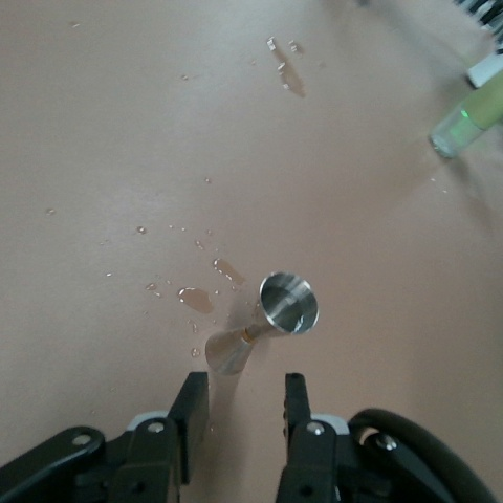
* **planar end effector move to the jigger (m; count right and up as positive):** (0.02, 0.01)
* **tool tip to the jigger along axis (m):** 0.14
